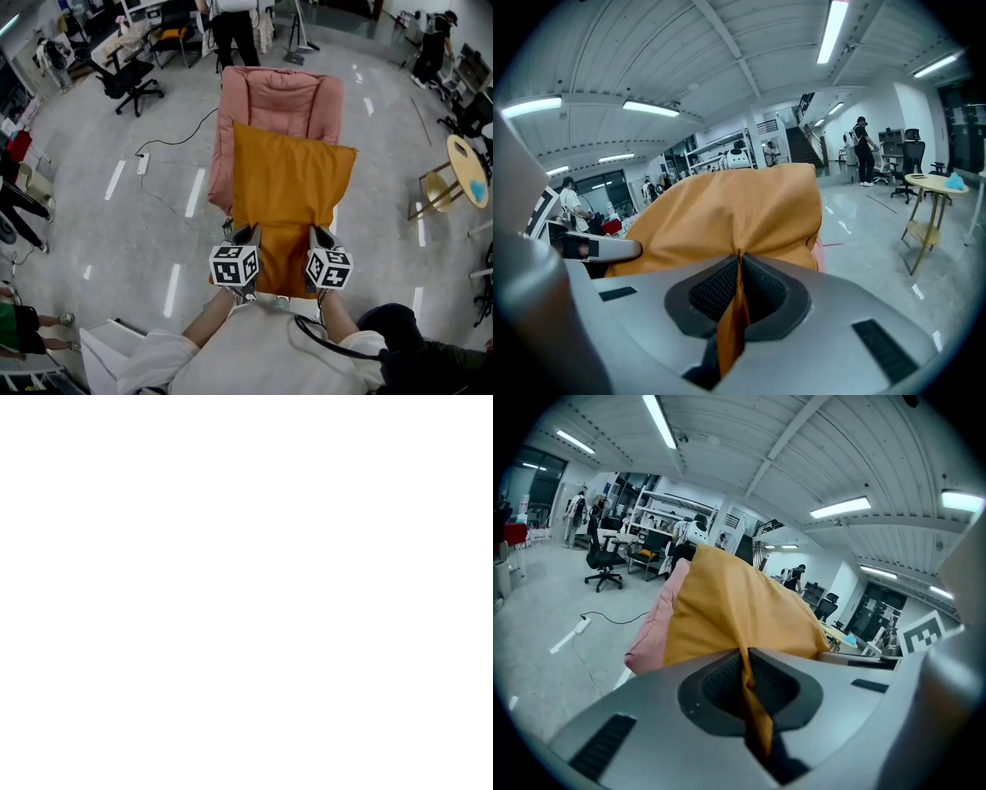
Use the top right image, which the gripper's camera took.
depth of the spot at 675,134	359.8 centimeters
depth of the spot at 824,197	231.7 centimeters
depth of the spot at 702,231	12.3 centimeters
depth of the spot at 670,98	177.2 centimeters
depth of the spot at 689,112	259.7 centimeters
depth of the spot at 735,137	286.3 centimeters
